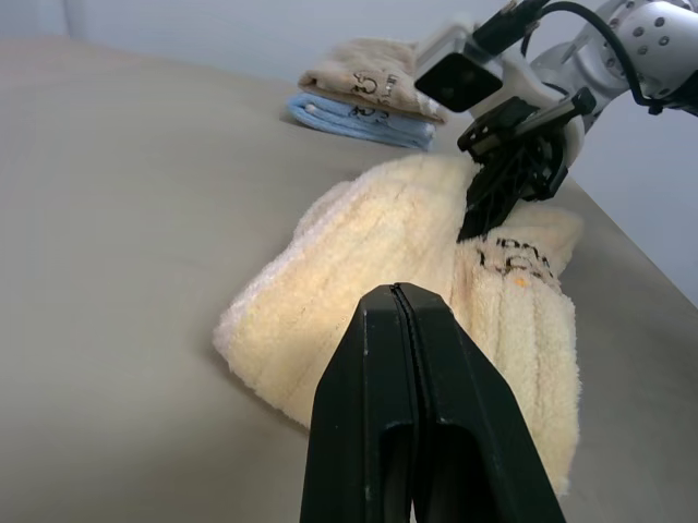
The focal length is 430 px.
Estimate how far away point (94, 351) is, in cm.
15.7
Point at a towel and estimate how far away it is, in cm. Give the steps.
Pixel: (325, 114)
Endpoints: (288, 106), (432, 138)
Apparent size = sqrt((432 - 288)^2 + (138 - 106)^2) = 148 px
True size: about 15.2 cm
Distance = focal length * true size / apparent size = 430 * 15.2 / 148 = 44.2 cm
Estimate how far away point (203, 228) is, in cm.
24.0
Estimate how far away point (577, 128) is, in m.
0.242
